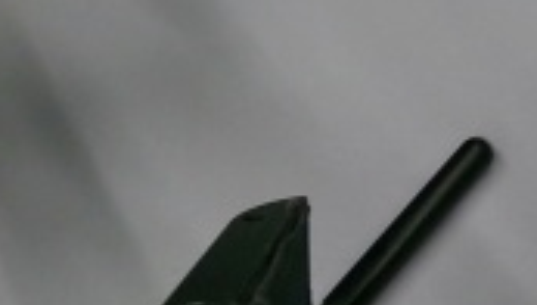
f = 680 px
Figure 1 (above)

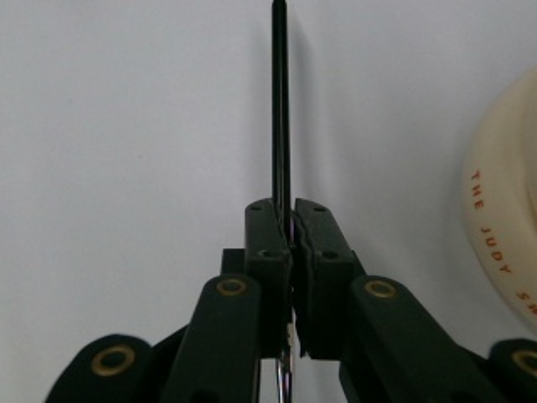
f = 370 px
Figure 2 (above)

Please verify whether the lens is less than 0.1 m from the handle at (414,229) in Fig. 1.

No.

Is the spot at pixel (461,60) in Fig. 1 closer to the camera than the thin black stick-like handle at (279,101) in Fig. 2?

No.

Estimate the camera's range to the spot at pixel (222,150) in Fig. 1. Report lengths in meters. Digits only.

0.26

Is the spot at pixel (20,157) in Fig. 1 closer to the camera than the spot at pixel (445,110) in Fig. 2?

No.

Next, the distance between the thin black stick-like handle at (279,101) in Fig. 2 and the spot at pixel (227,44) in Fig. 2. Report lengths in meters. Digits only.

0.06

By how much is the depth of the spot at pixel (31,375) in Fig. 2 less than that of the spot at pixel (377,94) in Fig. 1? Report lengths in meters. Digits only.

0.13

